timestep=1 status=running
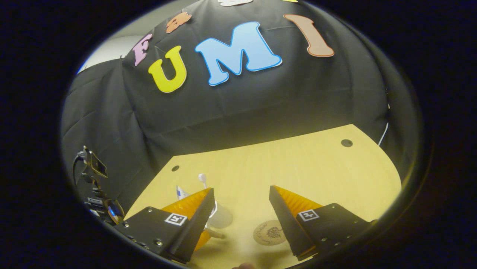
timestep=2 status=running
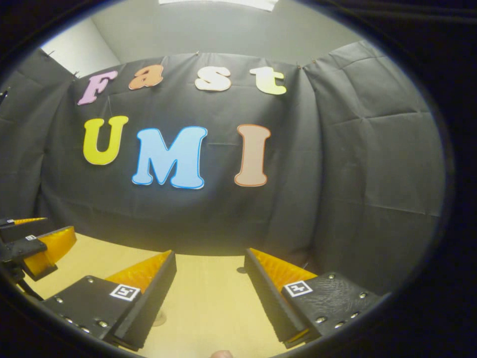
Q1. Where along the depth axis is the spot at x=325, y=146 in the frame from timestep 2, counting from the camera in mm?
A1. 718 mm.

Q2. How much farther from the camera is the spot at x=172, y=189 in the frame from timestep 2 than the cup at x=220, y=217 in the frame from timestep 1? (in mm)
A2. 459 mm.

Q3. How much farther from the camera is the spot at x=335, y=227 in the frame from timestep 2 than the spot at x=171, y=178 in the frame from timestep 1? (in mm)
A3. 77 mm.

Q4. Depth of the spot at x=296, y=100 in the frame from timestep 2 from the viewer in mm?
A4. 741 mm.

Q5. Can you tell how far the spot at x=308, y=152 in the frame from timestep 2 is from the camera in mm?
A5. 731 mm.

